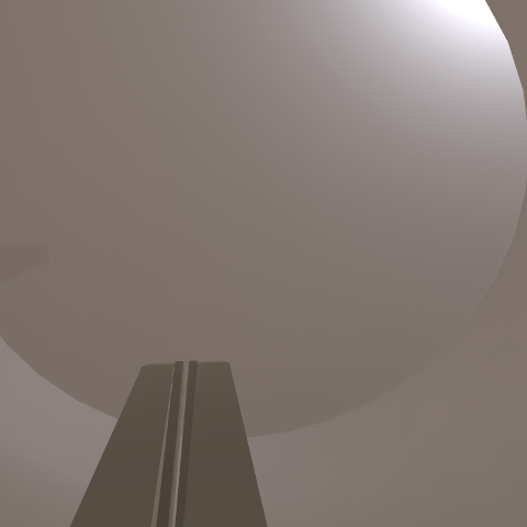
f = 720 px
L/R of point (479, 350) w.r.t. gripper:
right
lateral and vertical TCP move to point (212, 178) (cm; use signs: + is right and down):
+0.3, -0.7
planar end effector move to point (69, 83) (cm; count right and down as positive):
-2.9, -3.0
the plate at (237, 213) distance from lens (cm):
17.6
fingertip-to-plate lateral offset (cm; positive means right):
+0.9
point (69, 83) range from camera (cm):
16.0
